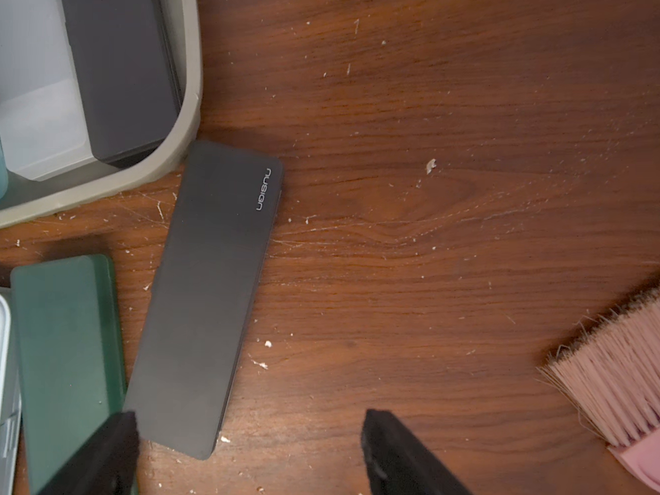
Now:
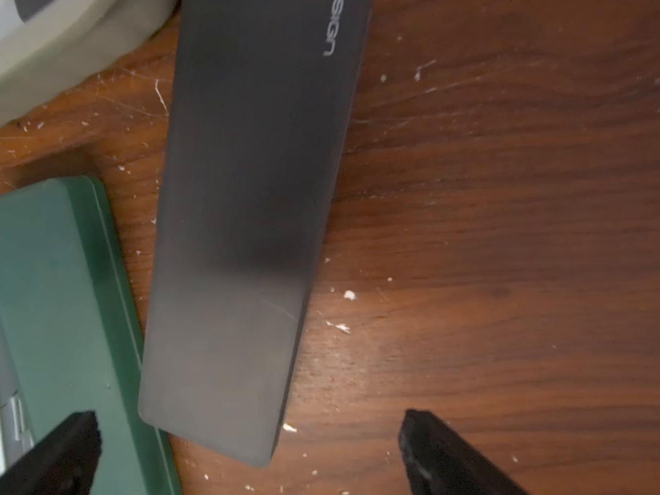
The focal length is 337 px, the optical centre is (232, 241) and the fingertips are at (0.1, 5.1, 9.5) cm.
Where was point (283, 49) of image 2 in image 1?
[235, 204]
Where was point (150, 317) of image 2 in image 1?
[139, 354]
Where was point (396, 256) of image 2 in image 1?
[295, 321]
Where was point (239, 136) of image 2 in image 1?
[208, 245]
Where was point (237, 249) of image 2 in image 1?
[201, 312]
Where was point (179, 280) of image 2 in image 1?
[162, 329]
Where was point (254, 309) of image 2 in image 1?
[209, 349]
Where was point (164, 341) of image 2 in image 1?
[148, 371]
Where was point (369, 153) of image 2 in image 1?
[281, 259]
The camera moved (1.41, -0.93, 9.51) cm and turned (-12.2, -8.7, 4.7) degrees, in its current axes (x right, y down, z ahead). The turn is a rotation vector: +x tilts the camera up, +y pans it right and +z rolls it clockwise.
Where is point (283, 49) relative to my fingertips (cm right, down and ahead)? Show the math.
Same point in image 1: (235, 204)
Lens distortion: small, but non-square pixels can throw off triangulation
Depth by eye ≈ 12.1 cm
Right of the camera ≈ 1.8 cm
Down from the camera ≈ -6.4 cm
From the fingertips = (right, down, depth) − fingertips = (1.8, -6.4, 12.1) − (0.1, 5.1, 9.5) = (1.7, -11.5, 2.6) cm
Would closing now pinch that exact spot? no
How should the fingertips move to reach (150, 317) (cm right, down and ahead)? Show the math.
Same point in image 1: (139, 354)
Lens distortion: small
Without the rotation = (139, 354) rotated by (12.2, 8.7, -4.7) degrees = (201, 281)
Disparity in x = 201 − 150 = 51 px
Pixels from centre = 201 − 232 = -31 px
Depth = (focal length × move right − pixels from centre × move ahead) ÷ disparity = (337 × 1.41 − (-31) × 9.51) ÷ 51 = (475.17 − (-294.81)) ÷ 51 = 769.98 ÷ 51 = 15.1 cm
Right of the camera ≈ -3.7 cm
Down from the camera ≈ 3.2 cm
From the fingertips = (right, down, depth) − fingertips = (-3.7, 3.2, 15.1) − (0.1, 5.1, 9.5) = (-3.8, -1.9, 5.6) cm
Would closing now pinch that exact spot? no
